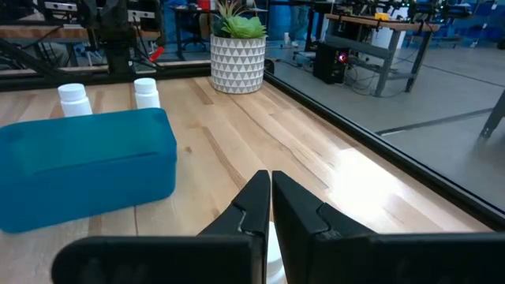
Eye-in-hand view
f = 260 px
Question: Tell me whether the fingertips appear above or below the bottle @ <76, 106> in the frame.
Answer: In the frame, the fingertips are below the bottle @ <76, 106>.

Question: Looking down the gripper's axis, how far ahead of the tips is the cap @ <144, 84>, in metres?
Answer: 0.356 m along the approach axis.

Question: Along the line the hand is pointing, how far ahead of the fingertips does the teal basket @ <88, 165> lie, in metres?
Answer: 0.120 m more.

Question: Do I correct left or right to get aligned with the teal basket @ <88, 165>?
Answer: Hmm, left.

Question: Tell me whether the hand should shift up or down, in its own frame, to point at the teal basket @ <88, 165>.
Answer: It's down.

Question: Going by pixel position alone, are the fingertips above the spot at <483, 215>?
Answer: Yes.

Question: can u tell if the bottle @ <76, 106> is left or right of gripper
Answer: The bottle @ <76, 106>? left.

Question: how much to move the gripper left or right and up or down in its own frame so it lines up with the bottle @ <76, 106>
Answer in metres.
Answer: The gripper should go 0.294 m left and 0.037 m down.

